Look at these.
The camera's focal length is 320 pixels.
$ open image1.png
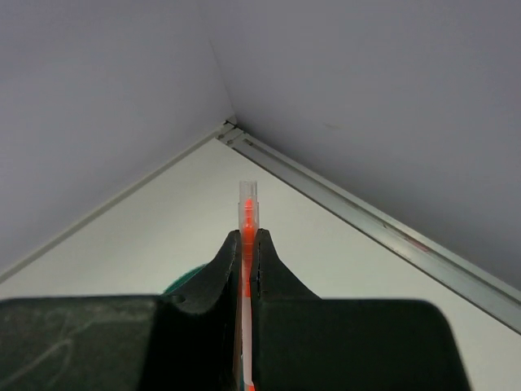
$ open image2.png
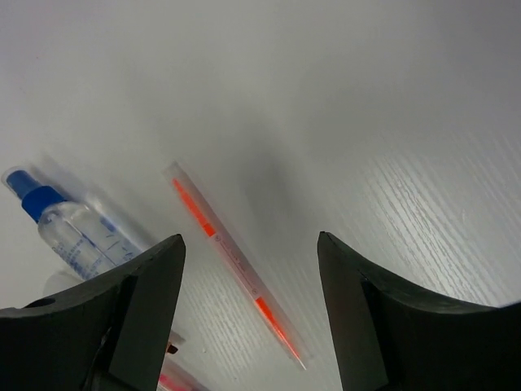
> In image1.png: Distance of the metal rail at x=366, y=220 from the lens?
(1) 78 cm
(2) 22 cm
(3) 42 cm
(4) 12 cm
3
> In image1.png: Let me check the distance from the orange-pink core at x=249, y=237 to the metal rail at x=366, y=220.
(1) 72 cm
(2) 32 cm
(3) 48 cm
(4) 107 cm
2
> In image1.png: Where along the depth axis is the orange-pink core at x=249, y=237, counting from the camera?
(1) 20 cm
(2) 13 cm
2
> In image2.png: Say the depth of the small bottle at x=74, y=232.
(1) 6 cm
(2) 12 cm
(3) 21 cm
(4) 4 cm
3
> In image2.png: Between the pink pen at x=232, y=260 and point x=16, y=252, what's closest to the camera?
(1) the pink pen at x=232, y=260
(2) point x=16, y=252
1
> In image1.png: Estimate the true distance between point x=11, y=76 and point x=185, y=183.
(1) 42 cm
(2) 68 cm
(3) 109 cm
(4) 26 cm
4
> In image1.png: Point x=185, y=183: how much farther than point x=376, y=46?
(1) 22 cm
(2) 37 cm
1
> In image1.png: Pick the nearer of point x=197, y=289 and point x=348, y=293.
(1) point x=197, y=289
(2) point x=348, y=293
1
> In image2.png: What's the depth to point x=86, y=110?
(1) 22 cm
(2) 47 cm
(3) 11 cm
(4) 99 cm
1
